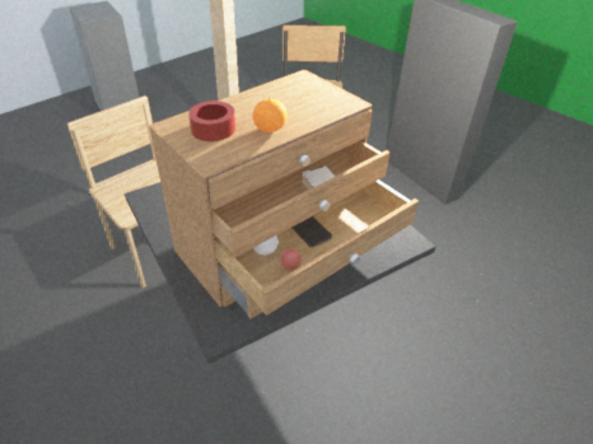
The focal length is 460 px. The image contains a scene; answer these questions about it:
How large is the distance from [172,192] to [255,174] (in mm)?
270

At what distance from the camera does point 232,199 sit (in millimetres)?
1039

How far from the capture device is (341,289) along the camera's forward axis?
133.0 cm

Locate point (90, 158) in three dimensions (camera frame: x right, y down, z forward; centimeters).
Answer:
(-105.2, -32.5, 228.4)

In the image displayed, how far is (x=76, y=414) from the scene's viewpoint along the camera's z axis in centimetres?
198.4

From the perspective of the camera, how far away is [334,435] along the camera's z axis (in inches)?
77.79

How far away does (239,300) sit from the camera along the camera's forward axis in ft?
3.762

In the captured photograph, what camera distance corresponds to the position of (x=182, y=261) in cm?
138.5

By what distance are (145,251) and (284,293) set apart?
6.111 feet

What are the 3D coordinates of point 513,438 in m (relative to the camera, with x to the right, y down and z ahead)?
(0.876, 0.874, 2.006)

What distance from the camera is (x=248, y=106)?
1.189 metres

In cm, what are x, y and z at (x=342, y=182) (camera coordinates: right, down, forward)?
(11.3, -9.9, 115.1)

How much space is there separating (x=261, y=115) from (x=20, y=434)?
5.849 ft

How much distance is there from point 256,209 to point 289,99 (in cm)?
31.1

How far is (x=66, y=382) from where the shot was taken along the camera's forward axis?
2.084m

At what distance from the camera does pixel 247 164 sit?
1014 millimetres

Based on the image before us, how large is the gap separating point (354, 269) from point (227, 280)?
1.348 ft
